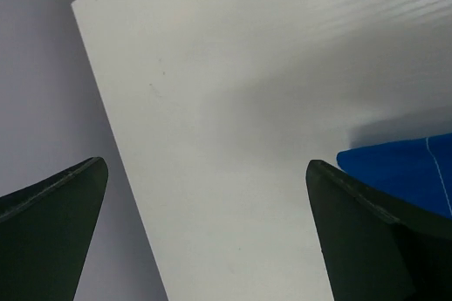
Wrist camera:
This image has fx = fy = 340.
Question: teleop check: sideways distance from claw to the blue cloth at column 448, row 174, in inches?
Answer: right by 4.4 inches

Question: Tell me the distance from the viewpoint to the blue cloth. (Unit: inches)
Answer: approx. 6.2 inches

